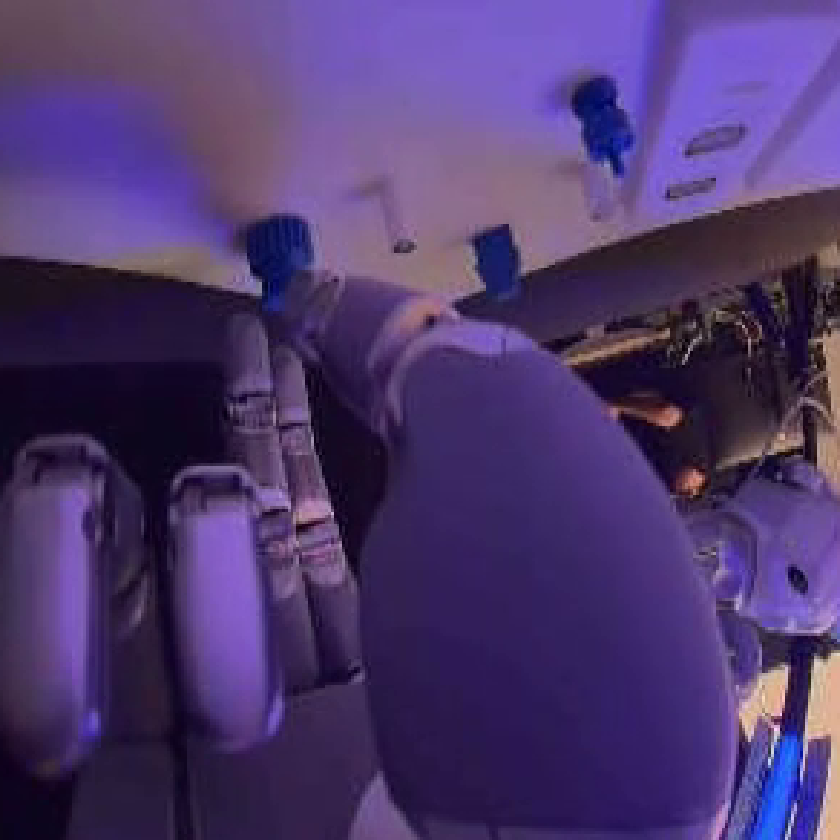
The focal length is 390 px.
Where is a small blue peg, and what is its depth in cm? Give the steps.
Pixel: (280, 243)
Edge pixels: (250, 271), (312, 247)
Apparent span = √((312 - 250)² + (271 - 247)²) = 66 px
True span ≈ 2.1 cm
Distance = focal length · true span / apparent span = 390 · 2.1 / 66 = 12.4 cm
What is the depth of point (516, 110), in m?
0.088
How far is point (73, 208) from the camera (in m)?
0.072
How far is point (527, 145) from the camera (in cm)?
10.4
